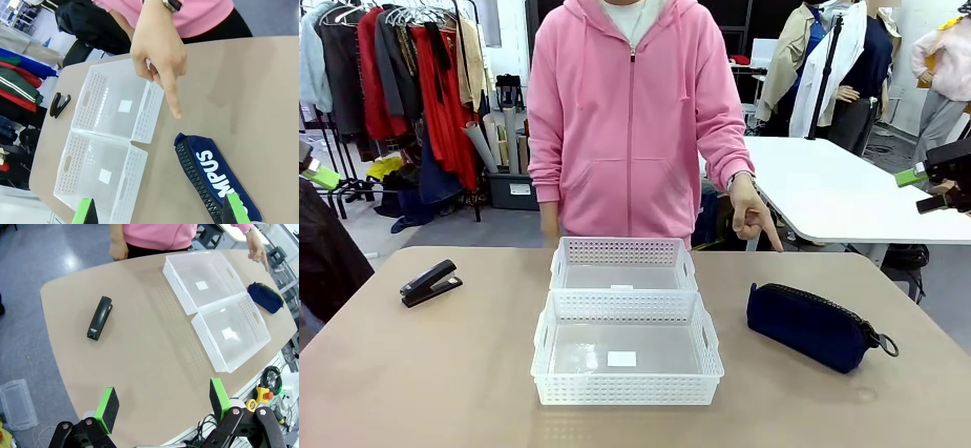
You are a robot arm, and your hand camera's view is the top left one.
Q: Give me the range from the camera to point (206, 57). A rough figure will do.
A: Roughly 22 inches.
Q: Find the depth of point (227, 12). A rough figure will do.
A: It's roughly 26 inches from the lens.
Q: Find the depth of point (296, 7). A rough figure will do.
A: Roughly 53 inches from the viewpoint.
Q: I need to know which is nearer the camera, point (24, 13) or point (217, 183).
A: The closer one is point (217, 183).
